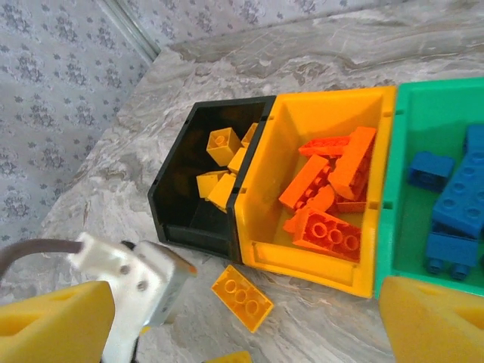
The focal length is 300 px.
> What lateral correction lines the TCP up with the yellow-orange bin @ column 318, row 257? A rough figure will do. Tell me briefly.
6 cm to the right, roughly.
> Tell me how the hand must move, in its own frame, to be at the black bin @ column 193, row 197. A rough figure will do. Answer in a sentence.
You'd move 7 cm to the left, 11 cm down and 27 cm forward.
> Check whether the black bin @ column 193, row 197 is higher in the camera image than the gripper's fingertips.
Yes.
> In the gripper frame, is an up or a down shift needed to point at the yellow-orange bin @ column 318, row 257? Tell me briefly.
Move the gripper down.
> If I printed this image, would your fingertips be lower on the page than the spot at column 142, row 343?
No.
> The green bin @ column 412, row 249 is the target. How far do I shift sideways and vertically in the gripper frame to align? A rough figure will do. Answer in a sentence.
The gripper should go 15 cm to the right and 9 cm down.
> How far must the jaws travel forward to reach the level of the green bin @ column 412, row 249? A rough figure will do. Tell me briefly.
14 cm ahead.
